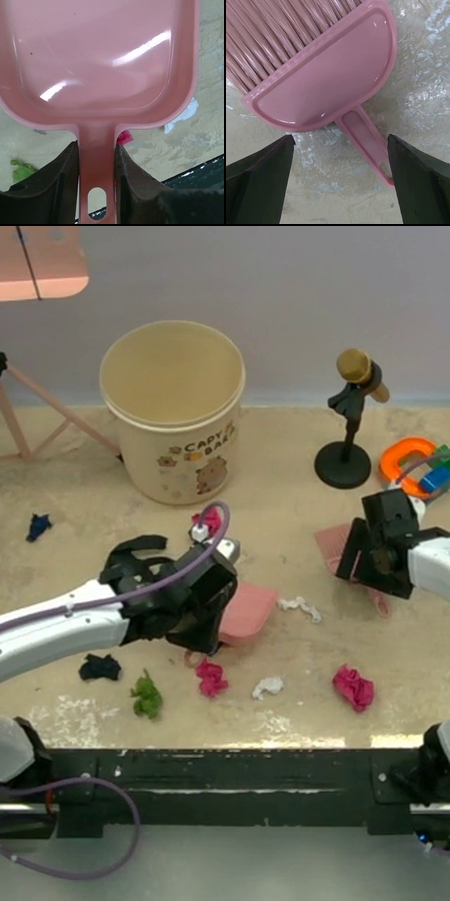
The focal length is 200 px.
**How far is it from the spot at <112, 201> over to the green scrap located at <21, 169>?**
14.3 cm

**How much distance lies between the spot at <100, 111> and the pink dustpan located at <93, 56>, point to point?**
4.3 cm

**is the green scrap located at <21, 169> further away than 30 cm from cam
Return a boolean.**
false

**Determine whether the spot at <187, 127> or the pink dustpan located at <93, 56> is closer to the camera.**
the pink dustpan located at <93, 56>

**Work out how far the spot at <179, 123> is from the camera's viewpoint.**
25.5 cm

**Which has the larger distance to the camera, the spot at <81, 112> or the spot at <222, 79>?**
the spot at <222, 79>

